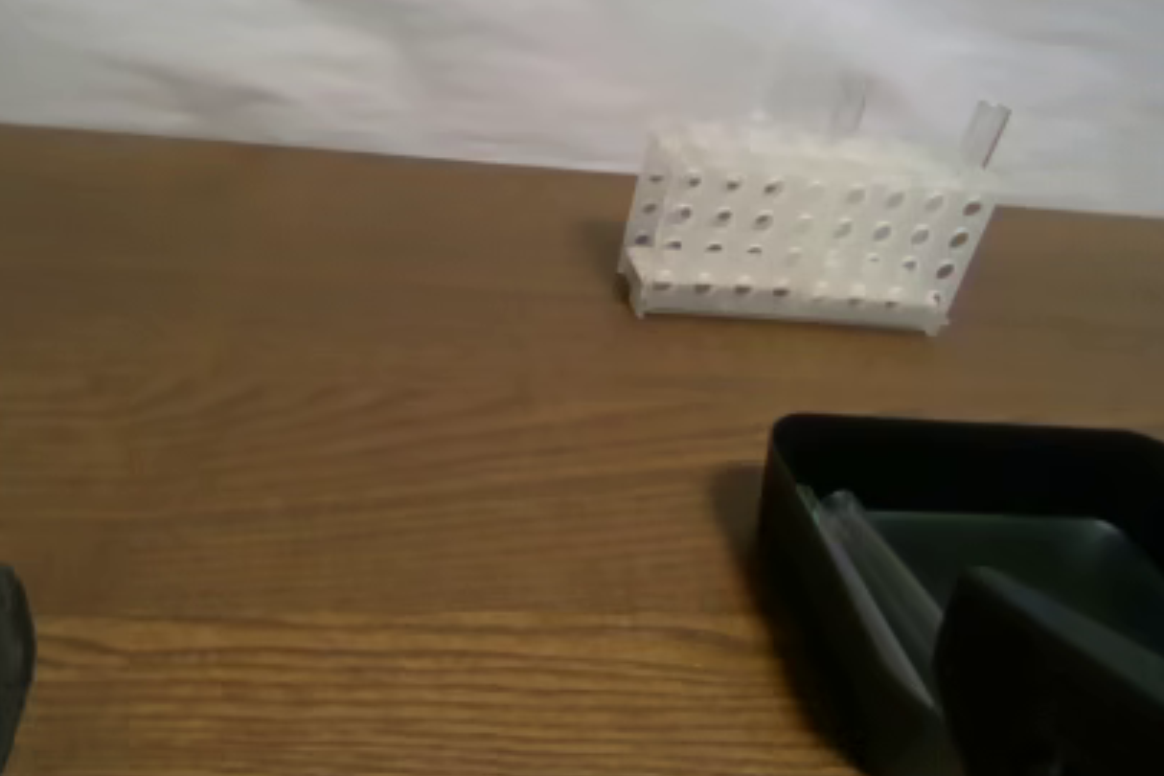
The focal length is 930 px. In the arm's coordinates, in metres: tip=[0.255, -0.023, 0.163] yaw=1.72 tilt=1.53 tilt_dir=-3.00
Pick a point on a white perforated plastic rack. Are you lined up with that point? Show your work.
White perforated plastic rack: at (806, 225)
Spot straight below the gripper: below the image
Offset right in the image ≈ 0.174 m
Offset up in the image ≈ 0.370 m
Image right, in the arm's axes = (cos(yaw), sin(yaw)) = (cos(1.72), sin(1.72)) = (-0.149, 0.989)
Image up, in the arm's axes = (-sin(yaw), cos(yaw)) = (-0.989, -0.149)
Move = offset right × image right + offset up × image up = 0.174 × (-0.149, 0.989) + 0.370 × (-0.989, -0.149) = (-0.392, 0.117) m
New position = tip + move = (0.255, -0.023) + (-0.392, 0.117) = (-0.137, 0.094) m
Distance to move = √((-0.392)² + 0.117²) = 0.409 m
Lined up (within 0.02 m)? 0.409 ≥ 0.02, so no
